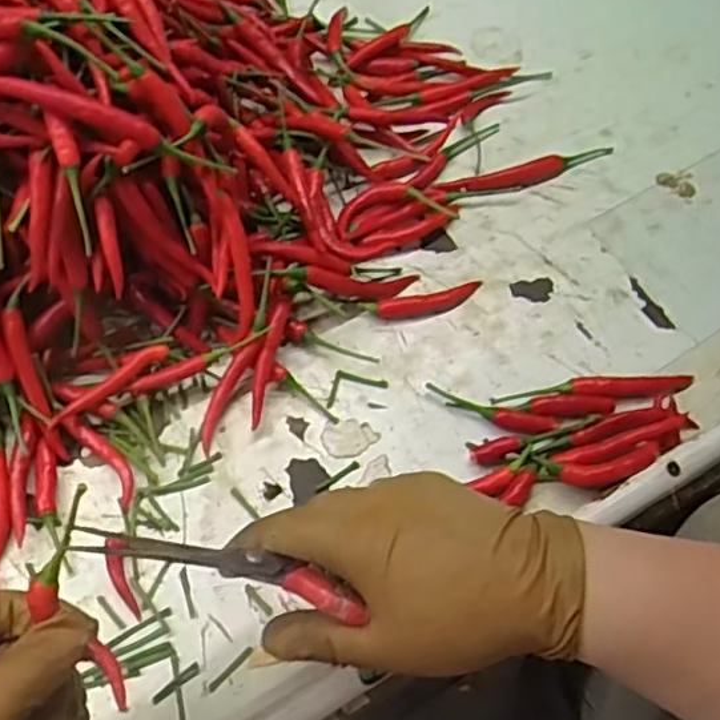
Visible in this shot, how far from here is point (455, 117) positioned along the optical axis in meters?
0.588

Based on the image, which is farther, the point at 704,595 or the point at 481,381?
the point at 481,381

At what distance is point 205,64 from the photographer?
0.472 meters

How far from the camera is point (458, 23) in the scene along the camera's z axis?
0.692 m

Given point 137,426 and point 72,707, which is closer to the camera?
point 72,707

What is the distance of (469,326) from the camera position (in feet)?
1.679

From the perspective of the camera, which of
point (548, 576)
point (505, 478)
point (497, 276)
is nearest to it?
point (548, 576)

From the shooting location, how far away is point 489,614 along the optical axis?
0.959 feet

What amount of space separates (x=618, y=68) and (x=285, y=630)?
572mm

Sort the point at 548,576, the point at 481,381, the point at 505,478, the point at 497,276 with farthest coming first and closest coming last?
1. the point at 497,276
2. the point at 481,381
3. the point at 505,478
4. the point at 548,576

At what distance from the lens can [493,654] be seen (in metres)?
0.296

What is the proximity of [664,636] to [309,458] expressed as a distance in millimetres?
218

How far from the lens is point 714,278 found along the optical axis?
56.9cm

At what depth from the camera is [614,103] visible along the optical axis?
65.7cm

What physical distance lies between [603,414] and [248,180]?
280 millimetres

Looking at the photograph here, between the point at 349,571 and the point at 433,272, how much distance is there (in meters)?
0.279

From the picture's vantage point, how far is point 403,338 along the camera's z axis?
19.76 inches

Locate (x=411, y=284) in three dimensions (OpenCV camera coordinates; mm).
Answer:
(35, -52, 528)

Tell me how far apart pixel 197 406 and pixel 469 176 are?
269 mm

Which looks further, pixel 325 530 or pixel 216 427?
pixel 216 427

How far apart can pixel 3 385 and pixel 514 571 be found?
29.8 cm

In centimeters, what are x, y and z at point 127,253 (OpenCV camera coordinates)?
(-14.2, -6.5, 46.9)

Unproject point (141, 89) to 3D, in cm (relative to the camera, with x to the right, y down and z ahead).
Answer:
(-12.0, -14.9, 42.4)
